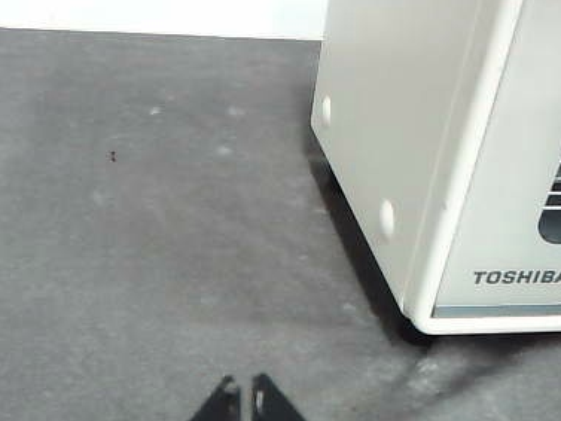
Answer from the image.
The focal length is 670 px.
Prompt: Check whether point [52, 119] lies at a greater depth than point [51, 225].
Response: yes

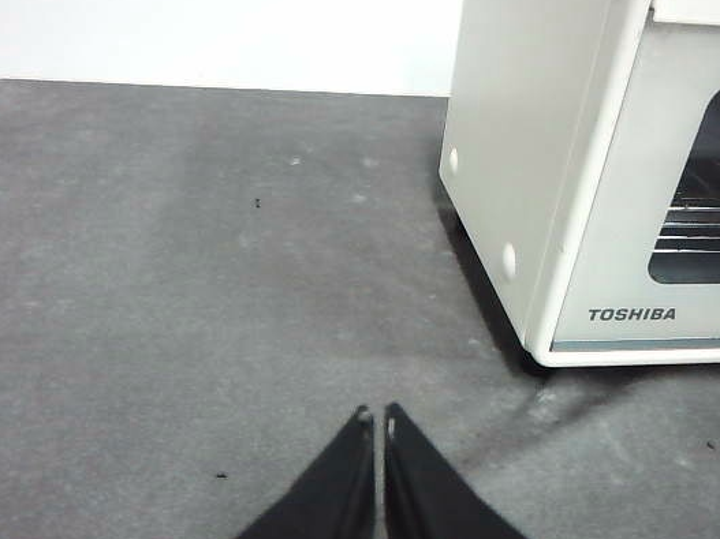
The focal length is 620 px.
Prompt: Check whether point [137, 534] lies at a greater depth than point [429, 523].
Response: yes

